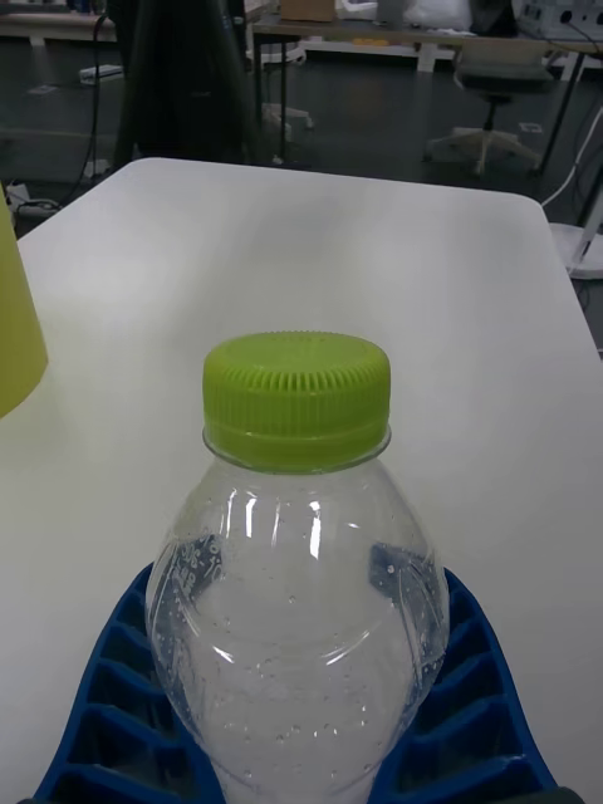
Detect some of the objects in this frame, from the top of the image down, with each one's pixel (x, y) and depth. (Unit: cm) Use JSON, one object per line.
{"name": "cardboard box", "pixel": [310, 10], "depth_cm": 226.4}
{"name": "office chair", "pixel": [488, 70], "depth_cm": 248.8}

